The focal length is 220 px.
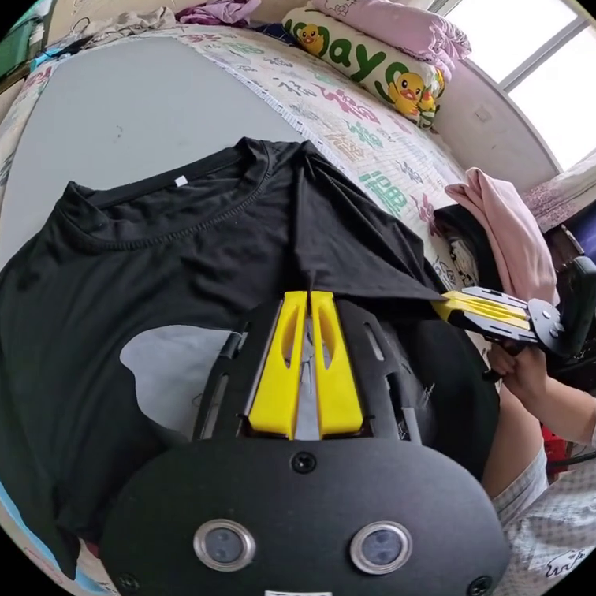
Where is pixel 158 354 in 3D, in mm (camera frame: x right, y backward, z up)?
(-96, -133, -39)

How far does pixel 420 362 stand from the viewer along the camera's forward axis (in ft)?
0.736

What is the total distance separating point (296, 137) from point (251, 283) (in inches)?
10.64

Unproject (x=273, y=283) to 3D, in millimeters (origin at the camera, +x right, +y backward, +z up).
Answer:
(-20, -186, 12)

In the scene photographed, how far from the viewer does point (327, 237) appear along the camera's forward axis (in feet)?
0.764

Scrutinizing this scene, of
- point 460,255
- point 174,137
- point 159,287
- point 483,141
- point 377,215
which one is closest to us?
point 159,287

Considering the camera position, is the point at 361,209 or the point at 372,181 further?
the point at 372,181

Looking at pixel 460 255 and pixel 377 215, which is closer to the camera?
pixel 377 215

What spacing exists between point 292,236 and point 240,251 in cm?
5.5

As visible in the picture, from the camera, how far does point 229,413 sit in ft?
0.210

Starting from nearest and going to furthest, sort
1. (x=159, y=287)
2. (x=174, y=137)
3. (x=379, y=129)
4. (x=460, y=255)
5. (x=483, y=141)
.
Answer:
(x=159, y=287) → (x=174, y=137) → (x=460, y=255) → (x=379, y=129) → (x=483, y=141)

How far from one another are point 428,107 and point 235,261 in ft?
3.872

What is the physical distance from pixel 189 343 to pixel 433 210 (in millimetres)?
494

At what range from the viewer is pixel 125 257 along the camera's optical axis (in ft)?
0.459

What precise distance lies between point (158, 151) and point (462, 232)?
0.489 metres

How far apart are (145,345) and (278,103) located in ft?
1.483

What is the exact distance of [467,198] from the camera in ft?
1.117

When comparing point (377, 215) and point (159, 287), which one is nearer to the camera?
point (159, 287)

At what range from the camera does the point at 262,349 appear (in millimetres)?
86

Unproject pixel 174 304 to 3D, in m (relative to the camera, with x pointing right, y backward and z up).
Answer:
(-0.090, -0.148, -0.005)

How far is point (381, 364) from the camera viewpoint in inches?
3.03

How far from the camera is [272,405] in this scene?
0.221 feet

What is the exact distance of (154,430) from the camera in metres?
0.114
